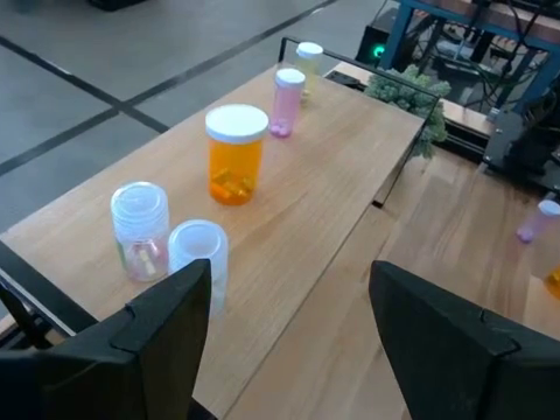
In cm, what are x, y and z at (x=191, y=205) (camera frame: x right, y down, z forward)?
(-7.1, -0.3, 30.2)

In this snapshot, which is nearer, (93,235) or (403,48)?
(93,235)

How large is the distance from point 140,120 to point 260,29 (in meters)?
1.576

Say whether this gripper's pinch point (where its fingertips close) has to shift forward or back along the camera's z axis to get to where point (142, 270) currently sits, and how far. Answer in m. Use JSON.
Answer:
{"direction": "forward", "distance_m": 0.132}

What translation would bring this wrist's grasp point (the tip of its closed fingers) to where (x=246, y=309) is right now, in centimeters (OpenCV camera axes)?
(-2.8, 4.6, 13.8)

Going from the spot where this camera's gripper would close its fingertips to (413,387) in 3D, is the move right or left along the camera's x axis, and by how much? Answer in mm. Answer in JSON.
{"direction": "right", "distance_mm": 24}

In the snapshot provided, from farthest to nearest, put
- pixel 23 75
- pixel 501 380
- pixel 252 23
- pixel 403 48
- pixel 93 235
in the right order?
1. pixel 252 23
2. pixel 23 75
3. pixel 403 48
4. pixel 93 235
5. pixel 501 380

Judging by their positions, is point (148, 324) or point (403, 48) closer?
point (148, 324)

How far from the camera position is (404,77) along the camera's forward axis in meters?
0.531

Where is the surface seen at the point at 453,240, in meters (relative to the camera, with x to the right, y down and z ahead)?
(0.239, 0.043, 0.532)

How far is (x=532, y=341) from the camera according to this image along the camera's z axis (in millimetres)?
64

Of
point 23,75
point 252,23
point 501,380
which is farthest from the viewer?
point 252,23

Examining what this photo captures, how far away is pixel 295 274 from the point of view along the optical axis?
273 millimetres

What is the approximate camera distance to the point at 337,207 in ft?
1.077

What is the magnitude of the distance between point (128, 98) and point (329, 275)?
2.117 meters

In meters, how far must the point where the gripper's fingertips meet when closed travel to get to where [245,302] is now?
0.150

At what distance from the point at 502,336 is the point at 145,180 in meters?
0.293

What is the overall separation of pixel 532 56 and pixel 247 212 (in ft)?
8.335

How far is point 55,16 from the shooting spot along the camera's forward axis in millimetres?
2775

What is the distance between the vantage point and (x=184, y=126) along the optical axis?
1.210ft

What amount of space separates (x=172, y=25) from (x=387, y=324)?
3354mm

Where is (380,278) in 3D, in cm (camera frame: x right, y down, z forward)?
(2.6, 1.8, 9.9)

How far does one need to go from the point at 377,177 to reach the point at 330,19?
11.677 ft

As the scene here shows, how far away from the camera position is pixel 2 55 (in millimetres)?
2334

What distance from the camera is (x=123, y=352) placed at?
5.6cm

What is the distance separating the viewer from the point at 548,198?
24.28 inches

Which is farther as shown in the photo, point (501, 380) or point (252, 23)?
point (252, 23)
